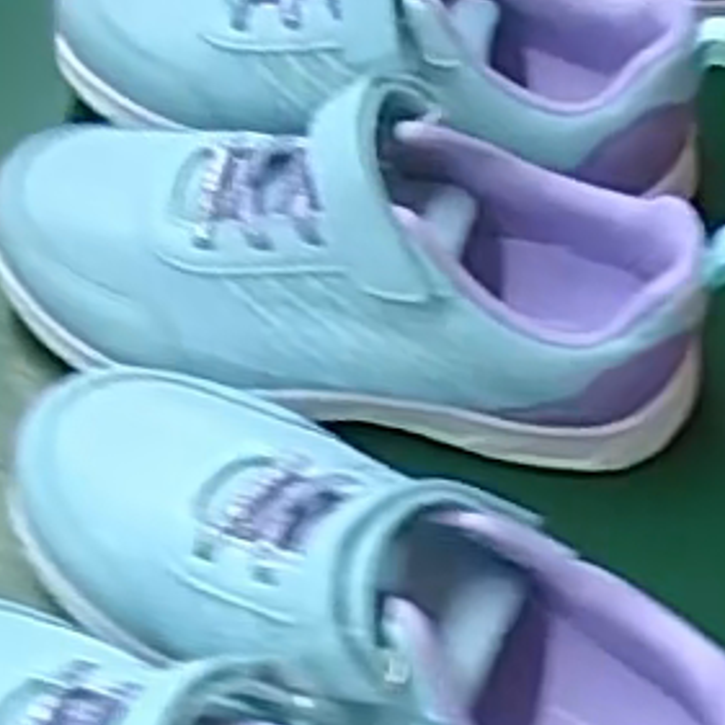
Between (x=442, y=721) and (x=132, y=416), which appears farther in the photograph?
(x=132, y=416)

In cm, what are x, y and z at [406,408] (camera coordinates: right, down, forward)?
(1.4, 1.5, 46.9)

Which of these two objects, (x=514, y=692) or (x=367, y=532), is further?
(x=514, y=692)

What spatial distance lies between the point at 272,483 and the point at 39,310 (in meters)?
0.121

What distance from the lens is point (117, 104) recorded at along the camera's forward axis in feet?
1.758

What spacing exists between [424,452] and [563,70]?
16.0 centimetres

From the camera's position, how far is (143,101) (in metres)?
0.531

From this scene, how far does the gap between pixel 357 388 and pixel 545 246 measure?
0.280ft

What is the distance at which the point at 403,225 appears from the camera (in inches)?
16.84

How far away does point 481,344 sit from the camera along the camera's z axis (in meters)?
0.444

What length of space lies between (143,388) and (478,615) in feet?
0.413

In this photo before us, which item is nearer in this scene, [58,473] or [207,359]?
[58,473]

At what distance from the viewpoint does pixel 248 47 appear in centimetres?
50.6

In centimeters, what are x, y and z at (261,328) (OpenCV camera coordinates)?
(-3.2, -1.1, 46.1)

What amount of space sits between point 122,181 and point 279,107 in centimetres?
6.7

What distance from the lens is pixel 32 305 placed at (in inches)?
18.98

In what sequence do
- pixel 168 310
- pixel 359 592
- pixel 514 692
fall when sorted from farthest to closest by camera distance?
pixel 168 310, pixel 514 692, pixel 359 592

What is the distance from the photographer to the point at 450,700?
36.7 centimetres

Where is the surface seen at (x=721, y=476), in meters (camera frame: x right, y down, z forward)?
(0.121, 0.038, 0.490)

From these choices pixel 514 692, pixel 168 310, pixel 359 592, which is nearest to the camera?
pixel 359 592

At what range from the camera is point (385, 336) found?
45.1cm

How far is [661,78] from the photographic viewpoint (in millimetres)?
478

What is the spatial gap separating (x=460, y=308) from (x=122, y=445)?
0.356ft
